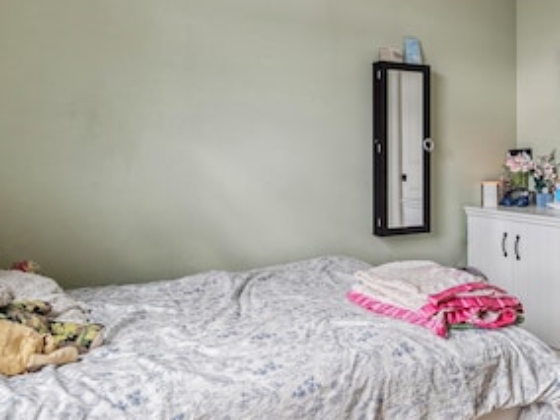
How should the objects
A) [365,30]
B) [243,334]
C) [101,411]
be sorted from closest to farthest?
1. [101,411]
2. [243,334]
3. [365,30]

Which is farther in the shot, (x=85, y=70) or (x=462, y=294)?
(x=85, y=70)

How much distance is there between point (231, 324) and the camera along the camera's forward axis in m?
2.12

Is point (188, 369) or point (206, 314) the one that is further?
point (206, 314)

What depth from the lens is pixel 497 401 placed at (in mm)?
1834

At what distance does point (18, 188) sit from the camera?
2691 millimetres

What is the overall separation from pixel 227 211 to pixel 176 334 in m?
1.06

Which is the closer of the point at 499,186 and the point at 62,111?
the point at 62,111

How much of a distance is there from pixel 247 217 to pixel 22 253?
988mm

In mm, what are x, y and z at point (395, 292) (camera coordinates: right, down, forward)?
(442, 311, 2117)

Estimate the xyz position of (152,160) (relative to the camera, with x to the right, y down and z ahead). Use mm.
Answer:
(-581, -244, 2842)

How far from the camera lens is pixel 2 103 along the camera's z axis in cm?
264

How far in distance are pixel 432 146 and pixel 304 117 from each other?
88 centimetres

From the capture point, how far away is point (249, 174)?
3.01 m

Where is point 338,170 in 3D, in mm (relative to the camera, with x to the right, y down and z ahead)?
(345, -227, 3219)

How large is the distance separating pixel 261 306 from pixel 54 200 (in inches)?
43.3

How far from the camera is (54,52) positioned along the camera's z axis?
2.67 metres

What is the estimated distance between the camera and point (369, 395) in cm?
170

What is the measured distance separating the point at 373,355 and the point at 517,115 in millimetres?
2586

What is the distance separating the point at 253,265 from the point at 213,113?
0.81m

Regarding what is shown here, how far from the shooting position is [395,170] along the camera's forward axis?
129 inches

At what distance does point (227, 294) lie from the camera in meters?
2.48

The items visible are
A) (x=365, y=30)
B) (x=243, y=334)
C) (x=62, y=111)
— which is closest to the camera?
(x=243, y=334)
